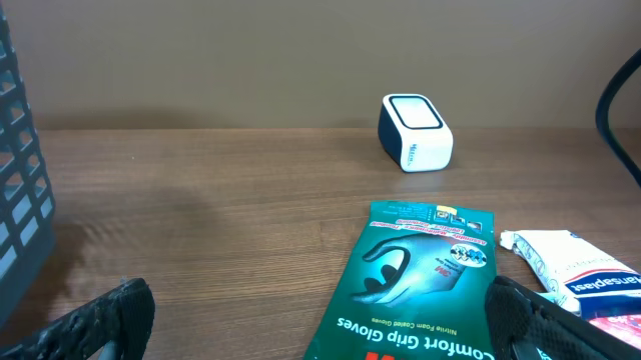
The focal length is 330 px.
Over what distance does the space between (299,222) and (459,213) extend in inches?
7.09

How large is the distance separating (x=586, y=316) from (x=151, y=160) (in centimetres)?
52.8

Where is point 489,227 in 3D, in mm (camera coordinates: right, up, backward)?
(176, -49, -342)

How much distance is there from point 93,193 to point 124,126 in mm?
204

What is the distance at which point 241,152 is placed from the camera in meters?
0.516

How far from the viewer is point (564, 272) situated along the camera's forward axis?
292 millimetres

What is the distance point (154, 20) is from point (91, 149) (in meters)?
0.218

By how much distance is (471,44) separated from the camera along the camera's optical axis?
59.1 centimetres

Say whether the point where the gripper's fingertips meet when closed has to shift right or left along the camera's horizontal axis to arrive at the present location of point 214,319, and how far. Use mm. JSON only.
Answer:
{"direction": "left", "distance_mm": 87}

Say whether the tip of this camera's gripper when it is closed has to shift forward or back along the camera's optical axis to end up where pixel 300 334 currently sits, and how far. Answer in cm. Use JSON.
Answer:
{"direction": "forward", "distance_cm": 16.5}

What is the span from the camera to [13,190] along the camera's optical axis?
24.6 centimetres

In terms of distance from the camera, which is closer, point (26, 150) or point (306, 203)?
point (26, 150)

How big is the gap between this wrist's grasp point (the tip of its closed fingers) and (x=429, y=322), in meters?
0.189

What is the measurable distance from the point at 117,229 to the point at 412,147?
38.9 centimetres

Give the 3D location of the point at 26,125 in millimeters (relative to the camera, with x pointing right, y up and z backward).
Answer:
(-245, 46, -266)

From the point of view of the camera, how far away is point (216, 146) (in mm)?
526

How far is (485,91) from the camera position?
64.9 cm

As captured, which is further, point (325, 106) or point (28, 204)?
point (325, 106)

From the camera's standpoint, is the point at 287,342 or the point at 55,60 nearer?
the point at 287,342

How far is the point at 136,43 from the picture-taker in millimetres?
496

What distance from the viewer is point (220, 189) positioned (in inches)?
16.75

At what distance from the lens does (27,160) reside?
267mm

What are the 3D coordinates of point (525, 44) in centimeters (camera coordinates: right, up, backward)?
(38.3, 25.8, -60.8)

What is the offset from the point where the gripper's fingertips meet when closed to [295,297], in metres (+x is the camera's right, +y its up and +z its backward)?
(-0.023, -0.071, -0.195)

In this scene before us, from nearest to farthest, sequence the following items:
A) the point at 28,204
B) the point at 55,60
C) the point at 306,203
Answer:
the point at 28,204 < the point at 306,203 < the point at 55,60

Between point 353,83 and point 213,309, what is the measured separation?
452mm

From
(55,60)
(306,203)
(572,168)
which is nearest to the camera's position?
(306,203)
